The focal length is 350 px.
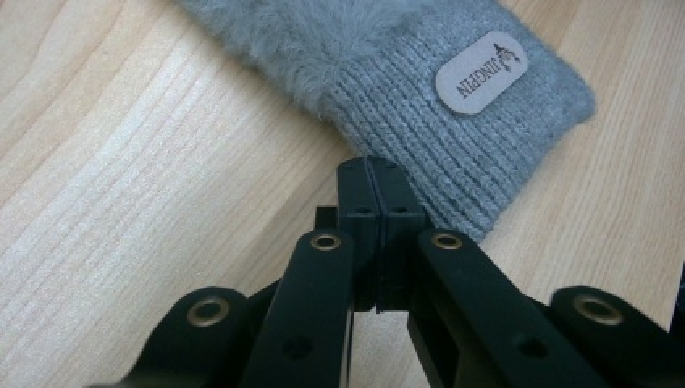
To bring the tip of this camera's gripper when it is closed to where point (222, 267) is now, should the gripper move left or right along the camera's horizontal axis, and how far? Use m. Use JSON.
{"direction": "left", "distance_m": 0.046}

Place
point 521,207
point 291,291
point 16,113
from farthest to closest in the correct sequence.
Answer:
point 521,207 > point 16,113 > point 291,291

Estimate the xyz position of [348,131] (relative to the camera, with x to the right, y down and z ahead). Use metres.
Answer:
(0.002, -0.020, 0.114)

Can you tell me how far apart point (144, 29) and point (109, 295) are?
8.9cm

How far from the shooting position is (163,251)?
0.339 ft

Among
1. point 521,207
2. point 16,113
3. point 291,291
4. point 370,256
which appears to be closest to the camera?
point 291,291

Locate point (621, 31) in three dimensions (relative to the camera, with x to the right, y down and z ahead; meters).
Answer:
(0.138, -0.080, 0.172)

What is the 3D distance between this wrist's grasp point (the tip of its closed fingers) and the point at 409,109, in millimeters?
33

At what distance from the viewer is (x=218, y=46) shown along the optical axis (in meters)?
0.126

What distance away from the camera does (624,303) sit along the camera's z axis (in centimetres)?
6.0

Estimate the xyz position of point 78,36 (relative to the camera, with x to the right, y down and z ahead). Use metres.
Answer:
(-0.088, -0.053, 0.116)

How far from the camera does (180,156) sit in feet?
0.367

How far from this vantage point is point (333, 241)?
0.254ft

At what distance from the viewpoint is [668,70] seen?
0.168 metres

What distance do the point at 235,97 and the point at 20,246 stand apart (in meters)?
0.075

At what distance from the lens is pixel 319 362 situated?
0.048 metres

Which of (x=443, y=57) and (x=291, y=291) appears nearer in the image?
(x=291, y=291)

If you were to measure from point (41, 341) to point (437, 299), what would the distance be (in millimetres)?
102

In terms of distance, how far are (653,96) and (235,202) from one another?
0.630 feet

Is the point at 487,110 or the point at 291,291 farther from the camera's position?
the point at 487,110

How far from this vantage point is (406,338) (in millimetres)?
111

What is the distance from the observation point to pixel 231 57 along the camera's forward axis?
12.5 cm

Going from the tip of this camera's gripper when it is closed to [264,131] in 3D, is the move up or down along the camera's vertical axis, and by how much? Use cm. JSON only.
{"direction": "up", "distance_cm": 2.3}

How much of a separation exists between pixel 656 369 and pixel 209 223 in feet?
0.343

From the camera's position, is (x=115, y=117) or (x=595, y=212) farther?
(x=595, y=212)

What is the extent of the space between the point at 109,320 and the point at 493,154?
126 mm

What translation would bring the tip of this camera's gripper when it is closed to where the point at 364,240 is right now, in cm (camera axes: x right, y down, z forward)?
(-0.5, 0.9, -2.9)
